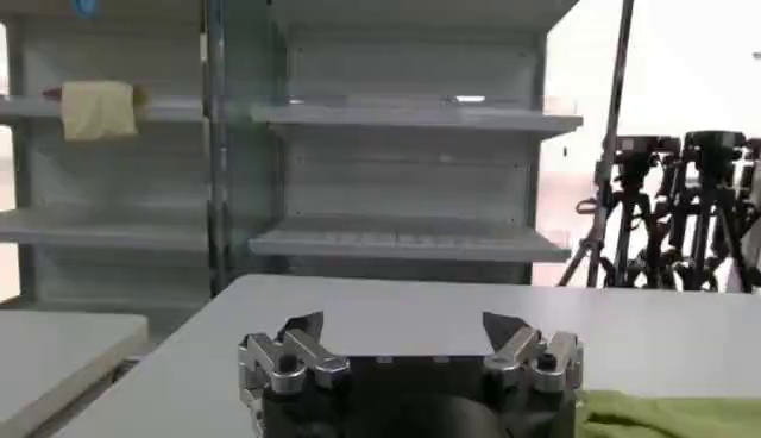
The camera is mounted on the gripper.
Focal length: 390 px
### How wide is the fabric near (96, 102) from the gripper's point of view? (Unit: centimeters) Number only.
18.5

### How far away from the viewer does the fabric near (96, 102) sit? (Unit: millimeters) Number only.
1036

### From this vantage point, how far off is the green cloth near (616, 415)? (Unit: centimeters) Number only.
31.7

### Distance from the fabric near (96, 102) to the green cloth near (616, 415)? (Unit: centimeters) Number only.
128.3

